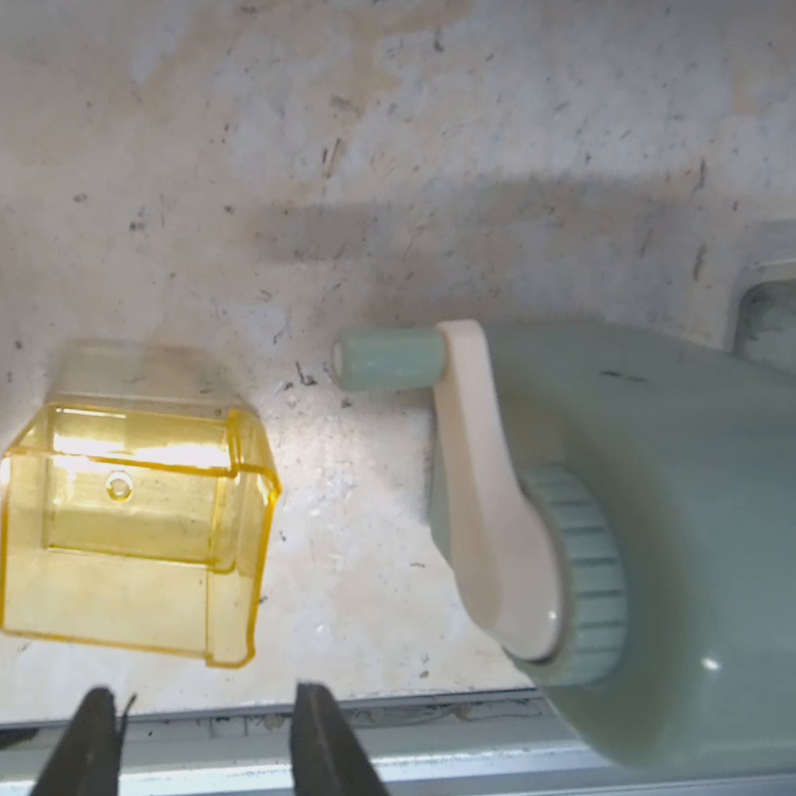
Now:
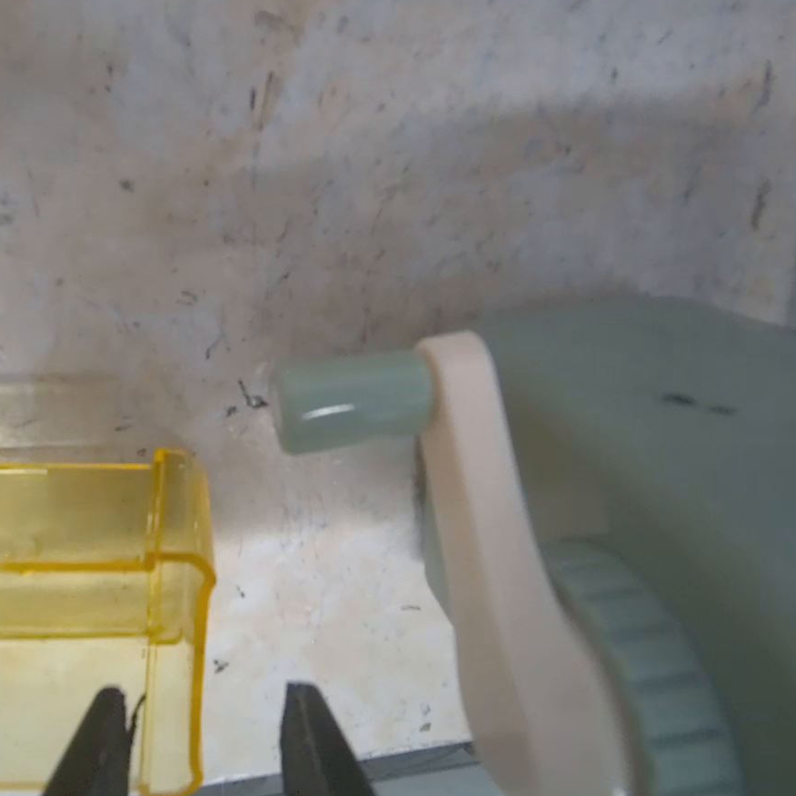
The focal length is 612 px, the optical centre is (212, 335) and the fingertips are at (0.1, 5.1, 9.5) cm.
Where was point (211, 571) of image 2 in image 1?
[277, 485]
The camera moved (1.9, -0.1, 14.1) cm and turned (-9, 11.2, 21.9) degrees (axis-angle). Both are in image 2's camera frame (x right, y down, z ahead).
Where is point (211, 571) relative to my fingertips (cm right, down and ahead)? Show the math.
Same point in image 1: (277, 485)
Lens distortion: small, but non-square pixels can throw off triangulation
Depth by eye ≈ 12.0 cm
Right of the camera ≈ 0.0 cm
Down from the camera ≈ 4.3 cm
From the fingertips = (right, down, depth) - fingertips = (0.0, 4.3, 12.0) - (0.1, 5.1, 9.5) = (-0.1, -0.8, 2.5) cm
Is that point where the fingertips would close? no
